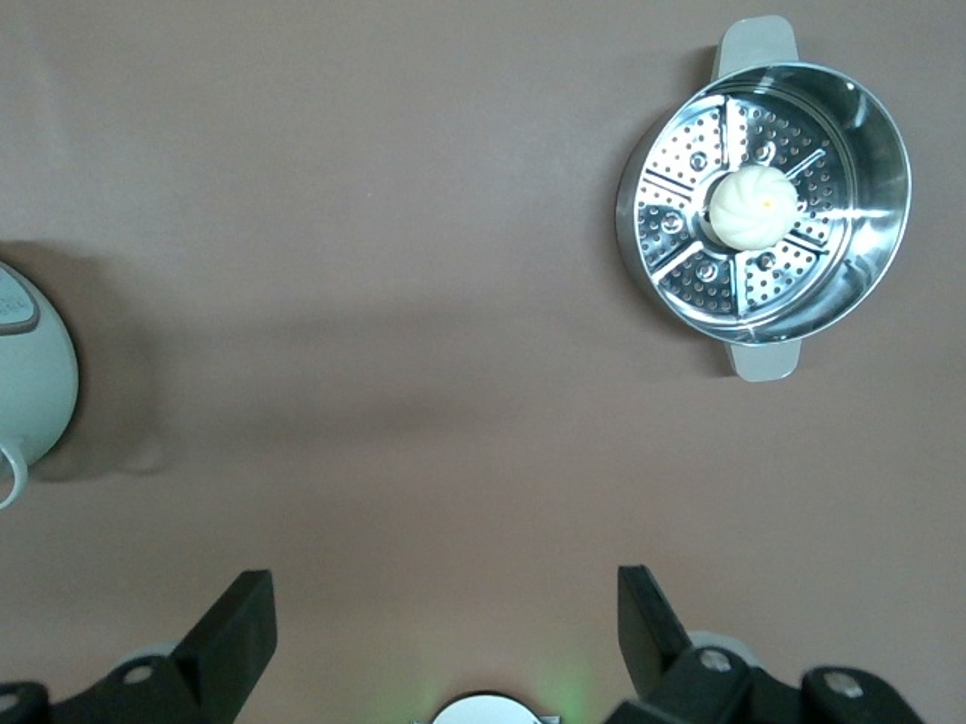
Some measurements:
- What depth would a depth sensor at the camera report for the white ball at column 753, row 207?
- Its depth is about 527 mm.
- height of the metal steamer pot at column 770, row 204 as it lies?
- Its top is 77 mm up.
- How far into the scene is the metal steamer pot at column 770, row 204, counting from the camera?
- I'd say 524 mm.
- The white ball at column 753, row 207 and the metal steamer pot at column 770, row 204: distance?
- Best guess: 14 mm.
